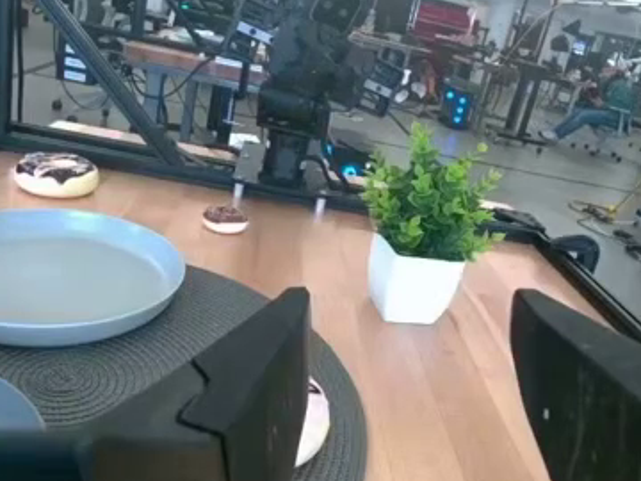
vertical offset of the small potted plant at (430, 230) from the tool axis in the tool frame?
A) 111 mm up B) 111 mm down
B
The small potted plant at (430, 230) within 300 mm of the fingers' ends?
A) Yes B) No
B
